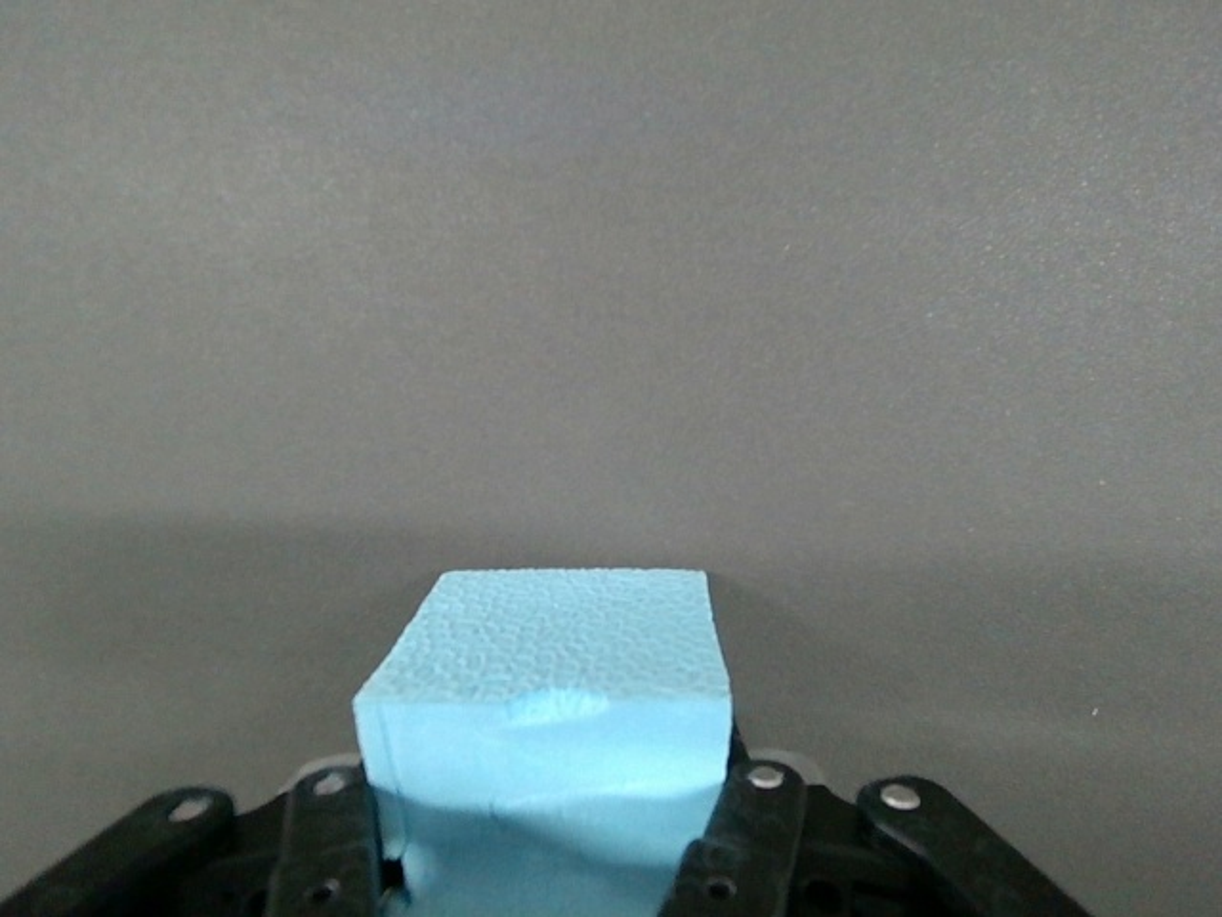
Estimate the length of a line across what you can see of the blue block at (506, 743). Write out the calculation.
Physical size ~ 5.4 cm
Edge pixels: (359, 743), (728, 743)
Size in pixels = 728 - 359 = 369 px
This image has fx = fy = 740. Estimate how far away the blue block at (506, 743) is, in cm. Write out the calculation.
Distance from the camera = focal length * physical size / size in pixels = 740 * 5.4 / 369 = 10.8 cm
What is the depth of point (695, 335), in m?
0.16
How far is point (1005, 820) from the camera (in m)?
0.16
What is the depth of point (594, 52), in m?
0.15
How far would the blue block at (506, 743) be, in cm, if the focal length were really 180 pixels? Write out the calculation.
Distance from the camera = focal length * physical size / size in pixels = 180 * 5.4 / 369 = 2.6 cm
